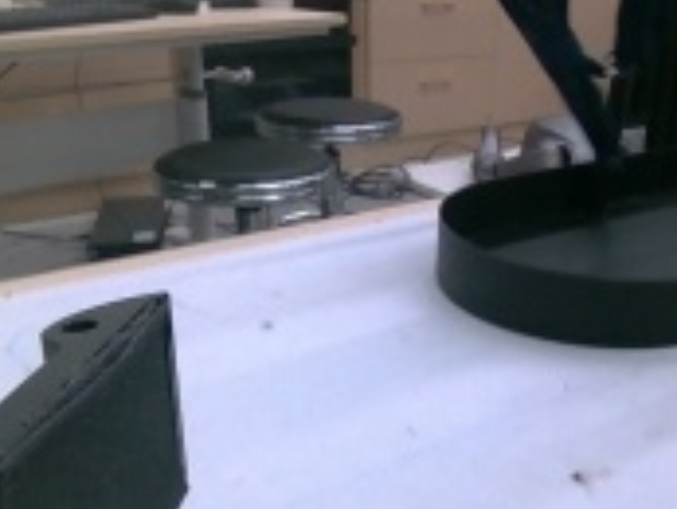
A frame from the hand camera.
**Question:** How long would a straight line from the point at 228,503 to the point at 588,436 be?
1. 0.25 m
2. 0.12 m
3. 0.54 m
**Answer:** 2. 0.12 m

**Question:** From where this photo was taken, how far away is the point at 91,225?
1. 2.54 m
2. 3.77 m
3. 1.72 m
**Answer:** 1. 2.54 m

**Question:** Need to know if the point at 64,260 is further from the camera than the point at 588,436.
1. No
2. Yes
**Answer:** 2. Yes

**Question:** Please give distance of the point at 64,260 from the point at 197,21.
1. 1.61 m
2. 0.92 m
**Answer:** 2. 0.92 m

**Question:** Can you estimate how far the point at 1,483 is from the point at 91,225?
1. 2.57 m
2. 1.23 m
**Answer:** 1. 2.57 m

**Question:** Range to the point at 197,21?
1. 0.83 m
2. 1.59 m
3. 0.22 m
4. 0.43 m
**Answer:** 2. 1.59 m

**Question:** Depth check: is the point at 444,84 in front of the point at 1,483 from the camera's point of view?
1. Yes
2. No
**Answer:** 2. No

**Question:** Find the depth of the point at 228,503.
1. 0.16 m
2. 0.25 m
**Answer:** 2. 0.25 m

